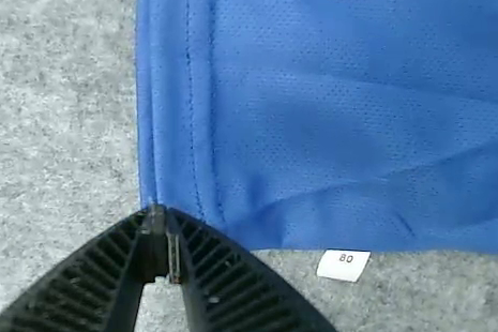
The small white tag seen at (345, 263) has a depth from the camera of 16 centimetres.
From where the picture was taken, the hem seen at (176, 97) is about 14 centimetres away.
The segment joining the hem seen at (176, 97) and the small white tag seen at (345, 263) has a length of 8 centimetres.
